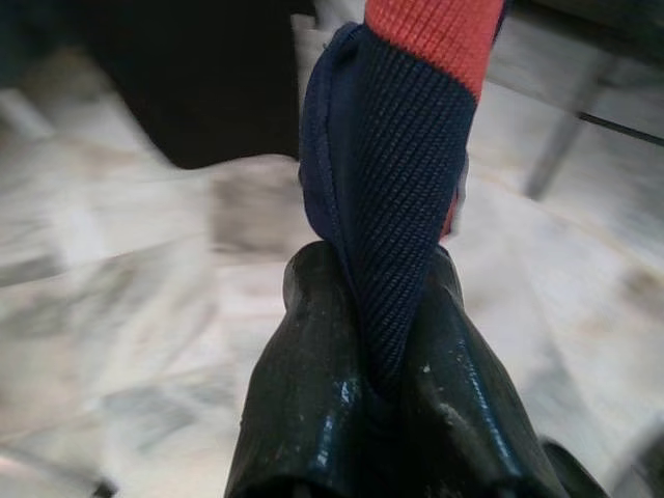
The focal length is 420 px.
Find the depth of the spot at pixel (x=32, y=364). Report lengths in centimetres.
85.0
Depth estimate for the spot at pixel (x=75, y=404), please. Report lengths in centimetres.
81.3
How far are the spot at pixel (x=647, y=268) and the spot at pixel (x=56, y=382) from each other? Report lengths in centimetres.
121.6
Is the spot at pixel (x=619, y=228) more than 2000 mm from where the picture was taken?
No
